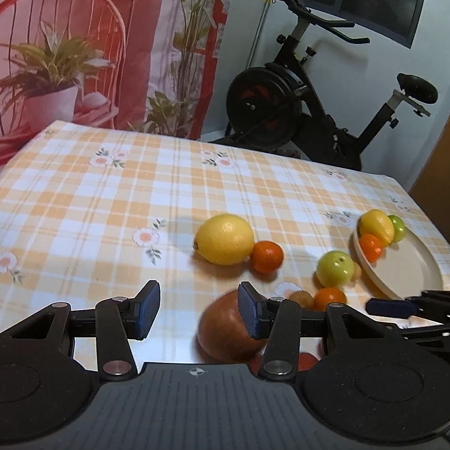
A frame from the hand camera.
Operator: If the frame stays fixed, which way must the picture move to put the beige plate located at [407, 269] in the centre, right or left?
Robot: left
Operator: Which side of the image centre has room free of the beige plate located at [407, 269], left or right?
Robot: left
